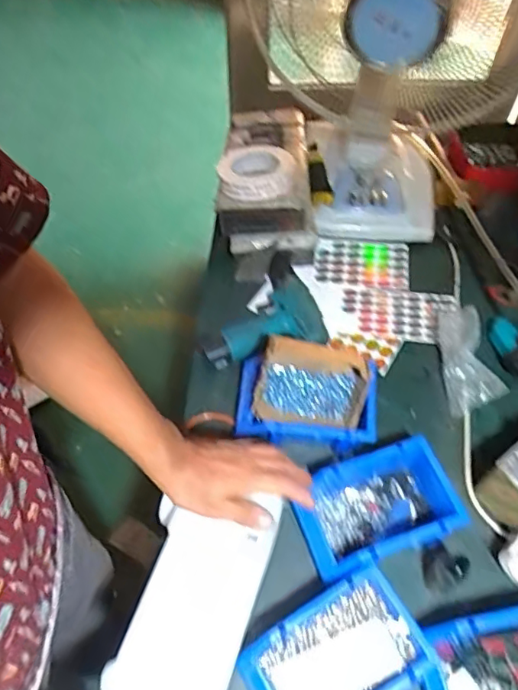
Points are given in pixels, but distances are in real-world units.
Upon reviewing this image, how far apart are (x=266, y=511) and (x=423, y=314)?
470 mm

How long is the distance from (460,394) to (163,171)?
5.217ft

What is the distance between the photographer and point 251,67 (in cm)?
122.4

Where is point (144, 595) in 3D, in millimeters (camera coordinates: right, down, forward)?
(-117, 258, 560)

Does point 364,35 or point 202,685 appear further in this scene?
point 364,35

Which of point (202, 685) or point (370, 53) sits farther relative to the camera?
point (370, 53)

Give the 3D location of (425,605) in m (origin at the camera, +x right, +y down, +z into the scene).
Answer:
(0.204, 0.321, 0.671)

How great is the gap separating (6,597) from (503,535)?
589 mm

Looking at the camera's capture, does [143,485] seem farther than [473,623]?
Yes

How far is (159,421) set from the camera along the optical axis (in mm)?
539

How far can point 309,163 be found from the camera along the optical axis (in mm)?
989

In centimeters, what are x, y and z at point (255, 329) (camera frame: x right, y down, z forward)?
(-0.5, -2.3, 80.7)

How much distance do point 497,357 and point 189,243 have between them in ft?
4.283

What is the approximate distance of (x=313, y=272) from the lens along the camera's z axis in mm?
937

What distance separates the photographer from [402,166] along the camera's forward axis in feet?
3.265

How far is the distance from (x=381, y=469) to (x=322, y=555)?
5.51 inches

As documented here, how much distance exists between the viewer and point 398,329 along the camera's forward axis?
87.8cm

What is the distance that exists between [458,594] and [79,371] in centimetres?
52.7

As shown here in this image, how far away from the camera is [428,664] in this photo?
0.560 metres

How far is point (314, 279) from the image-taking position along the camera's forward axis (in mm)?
932

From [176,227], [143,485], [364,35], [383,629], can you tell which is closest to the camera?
[383,629]

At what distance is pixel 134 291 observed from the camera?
2040 mm

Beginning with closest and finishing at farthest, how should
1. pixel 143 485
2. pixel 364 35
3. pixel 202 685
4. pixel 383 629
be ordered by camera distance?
1. pixel 202 685
2. pixel 383 629
3. pixel 364 35
4. pixel 143 485
